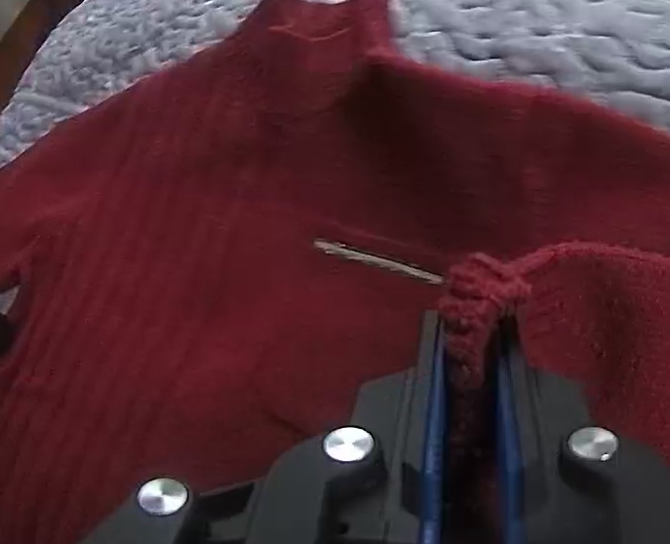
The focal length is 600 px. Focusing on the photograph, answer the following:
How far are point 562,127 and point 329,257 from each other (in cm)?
14.9

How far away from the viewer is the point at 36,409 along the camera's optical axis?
0.417m

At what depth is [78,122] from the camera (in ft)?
1.583

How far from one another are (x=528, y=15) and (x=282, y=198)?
18.3 cm

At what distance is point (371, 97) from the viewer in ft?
1.081

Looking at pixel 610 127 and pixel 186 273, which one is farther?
pixel 186 273

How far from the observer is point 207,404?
353 millimetres

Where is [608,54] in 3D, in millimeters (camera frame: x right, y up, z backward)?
(134, 108, -263)

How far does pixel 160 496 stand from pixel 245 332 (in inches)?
11.30

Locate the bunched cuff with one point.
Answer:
(485, 296)

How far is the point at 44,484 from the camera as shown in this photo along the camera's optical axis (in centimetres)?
38.7

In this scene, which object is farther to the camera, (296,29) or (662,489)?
(296,29)

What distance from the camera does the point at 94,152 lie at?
475mm

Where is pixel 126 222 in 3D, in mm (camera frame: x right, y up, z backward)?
(-162, 33, -444)

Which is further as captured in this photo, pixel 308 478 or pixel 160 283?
pixel 160 283

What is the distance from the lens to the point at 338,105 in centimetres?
34.9

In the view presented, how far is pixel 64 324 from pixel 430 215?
0.303 m

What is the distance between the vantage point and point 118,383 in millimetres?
393
